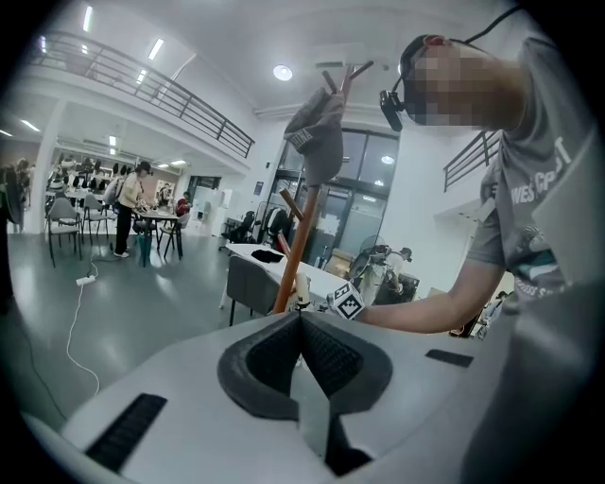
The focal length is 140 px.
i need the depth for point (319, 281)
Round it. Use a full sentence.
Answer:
The distance between the camera and point (319, 281) comes out to 1.2 m.
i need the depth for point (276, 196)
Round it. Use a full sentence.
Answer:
The distance between the camera and point (276, 196) comes out to 4.2 m.
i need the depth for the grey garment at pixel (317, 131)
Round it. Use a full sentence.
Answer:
The distance between the camera and the grey garment at pixel (317, 131) comes out to 0.2 m.
